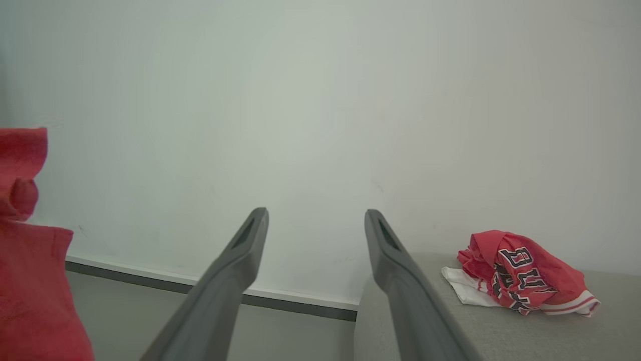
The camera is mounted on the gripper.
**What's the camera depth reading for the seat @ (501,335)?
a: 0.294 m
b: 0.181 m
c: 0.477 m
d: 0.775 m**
a

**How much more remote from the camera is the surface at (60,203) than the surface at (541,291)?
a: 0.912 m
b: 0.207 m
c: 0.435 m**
c

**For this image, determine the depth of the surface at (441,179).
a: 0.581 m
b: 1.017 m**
a

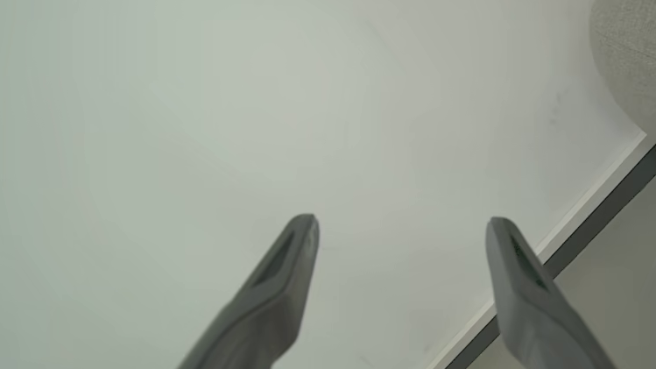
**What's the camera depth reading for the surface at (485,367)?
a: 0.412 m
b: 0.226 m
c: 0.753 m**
c

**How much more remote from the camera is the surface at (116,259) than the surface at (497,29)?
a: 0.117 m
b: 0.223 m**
b

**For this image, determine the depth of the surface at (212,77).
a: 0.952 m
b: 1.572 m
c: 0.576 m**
c

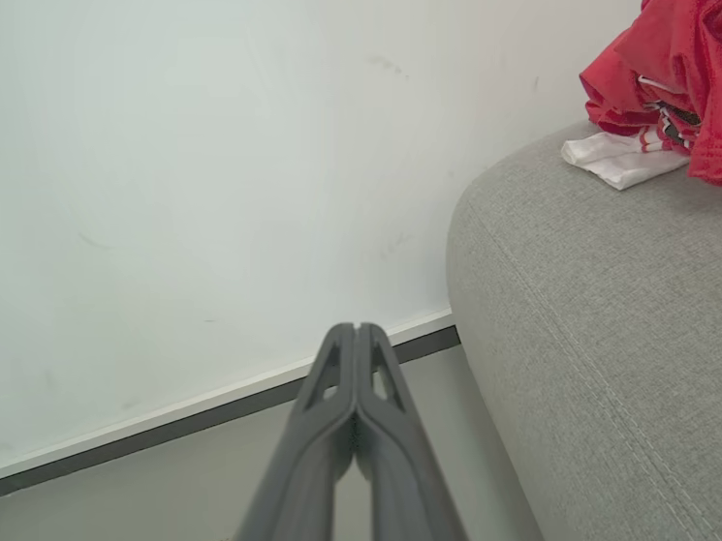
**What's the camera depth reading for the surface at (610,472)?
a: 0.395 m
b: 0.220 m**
b

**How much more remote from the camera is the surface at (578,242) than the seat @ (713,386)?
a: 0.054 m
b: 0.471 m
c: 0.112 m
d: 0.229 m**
c

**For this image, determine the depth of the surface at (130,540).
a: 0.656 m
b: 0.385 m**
a

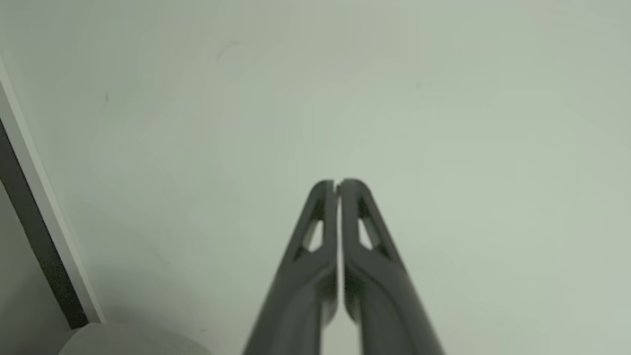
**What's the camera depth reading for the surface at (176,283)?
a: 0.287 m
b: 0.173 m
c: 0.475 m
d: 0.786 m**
d

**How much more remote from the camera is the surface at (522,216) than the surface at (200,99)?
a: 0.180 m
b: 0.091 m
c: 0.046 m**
b

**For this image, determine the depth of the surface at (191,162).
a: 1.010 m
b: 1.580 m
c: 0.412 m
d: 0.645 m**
d

